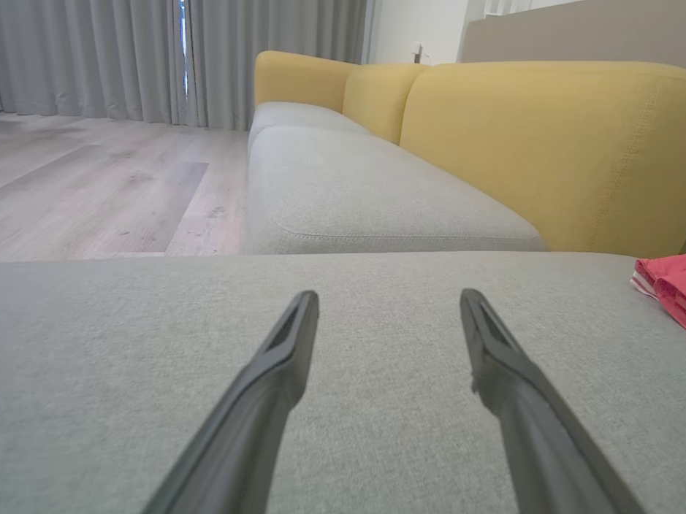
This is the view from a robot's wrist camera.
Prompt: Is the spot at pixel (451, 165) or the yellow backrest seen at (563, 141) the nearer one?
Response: yellow backrest seen at (563, 141)

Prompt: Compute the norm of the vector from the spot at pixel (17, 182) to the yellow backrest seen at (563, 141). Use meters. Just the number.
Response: 2.010

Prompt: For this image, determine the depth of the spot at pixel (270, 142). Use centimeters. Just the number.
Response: 113.2

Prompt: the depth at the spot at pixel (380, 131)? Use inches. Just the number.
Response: 69.1

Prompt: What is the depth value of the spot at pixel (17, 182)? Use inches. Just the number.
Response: 62.8

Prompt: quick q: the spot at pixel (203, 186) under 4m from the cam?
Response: Yes.

